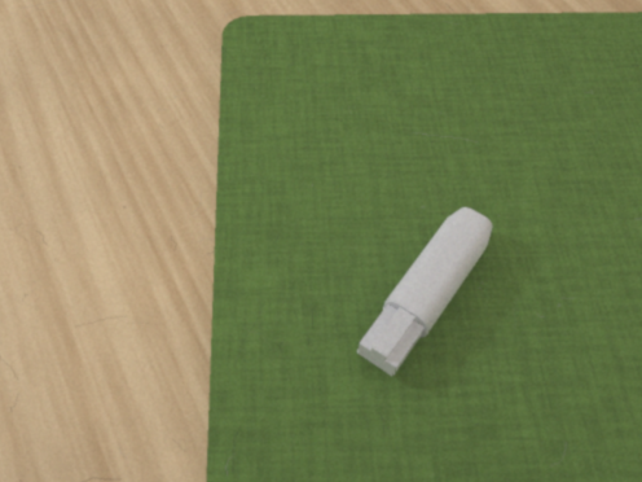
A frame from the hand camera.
**Question:** I need to know which is nearer the camera, the point at (390, 480) or the point at (240, 258). Reply in plain English.
**Answer:** The point at (390, 480) is closest.

**Question:** From where the camera stands, is the point at (171, 140) or the point at (140, 294) closer? Reply in plain English.
**Answer:** That's the point at (140, 294).

**Question:** is the point at (193, 44) behind the point at (255, 227) depth-wise
Return a boolean.
**Answer:** True

